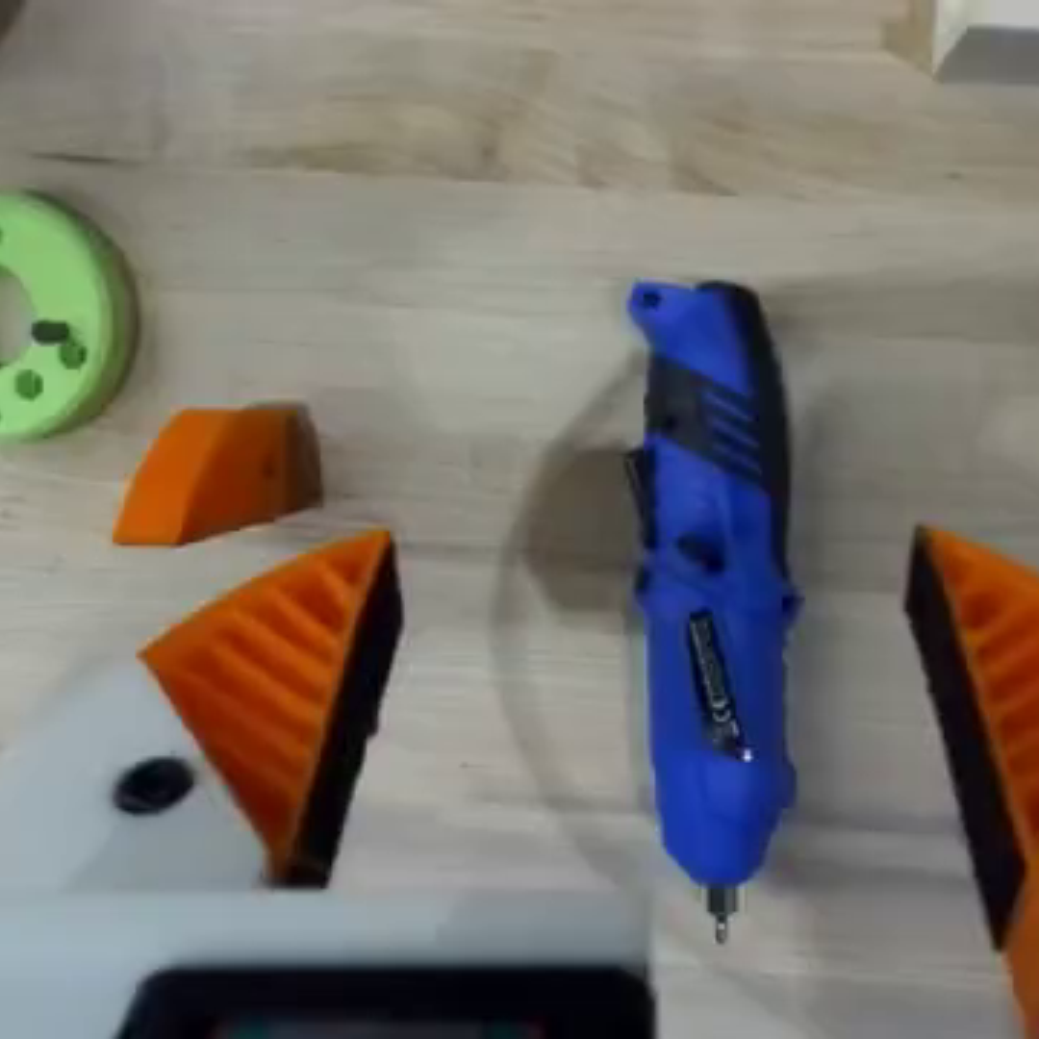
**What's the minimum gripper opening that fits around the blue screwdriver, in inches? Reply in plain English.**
2.0 inches, roughly.

